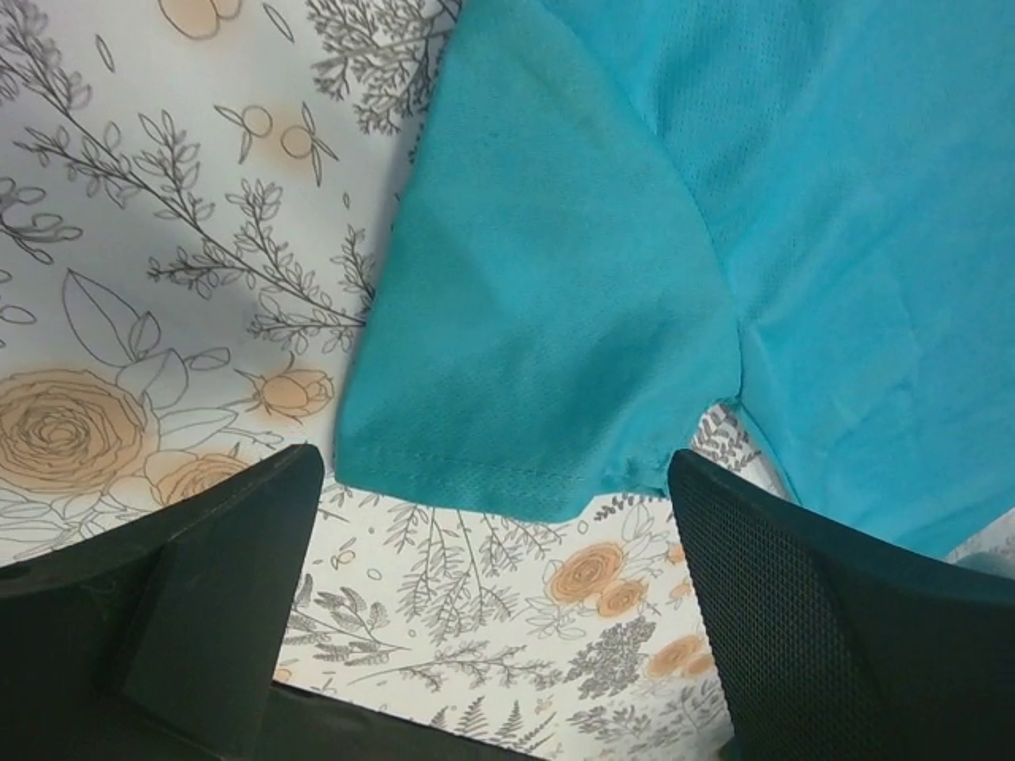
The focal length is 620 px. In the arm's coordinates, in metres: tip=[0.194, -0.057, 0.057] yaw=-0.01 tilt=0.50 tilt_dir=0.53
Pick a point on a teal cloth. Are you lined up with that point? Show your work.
Teal cloth: pixel (674, 206)
Going straight down, the gripper lands at: (433, 376)
Offset right in the image ≈ 0.072 m
Offset up in the image ≈ 0.041 m
Image right, in the arm's axes = (cos(yaw), sin(yaw)) = (cos(-0.01), sin(-0.01)) = (1.000, -0.010)
Image up, in the arm's axes = (-sin(yaw), cos(yaw)) = (0.010, 1.000)
Move = offset right × image right + offset up × image up = 0.072 × (1.000, -0.010) + 0.041 × (0.010, 1.000) = (0.072, 0.040) m
Goal = tip + move = (0.194, -0.057) + (0.072, 0.040) = (0.266, -0.017) m
Distance to move = √(0.072² + 0.040²) = 0.082 m
Lined up (within 0.02 m)? 0.082 ≥ 0.02, so no
